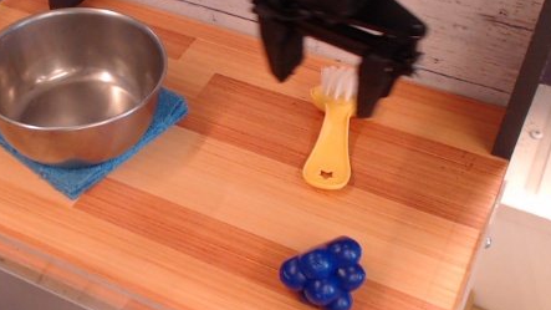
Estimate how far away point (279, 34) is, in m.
0.426
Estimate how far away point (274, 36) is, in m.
0.426
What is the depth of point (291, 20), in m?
0.423
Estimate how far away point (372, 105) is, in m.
0.413
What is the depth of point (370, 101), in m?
0.412
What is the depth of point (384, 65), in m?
0.388
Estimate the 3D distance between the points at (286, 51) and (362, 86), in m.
0.057
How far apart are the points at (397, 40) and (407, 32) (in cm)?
1.3
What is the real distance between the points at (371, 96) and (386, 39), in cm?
3.4
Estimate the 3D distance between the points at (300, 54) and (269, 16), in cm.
5.0
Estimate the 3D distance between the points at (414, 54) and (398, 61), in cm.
0.9
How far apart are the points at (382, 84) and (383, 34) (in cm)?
2.6
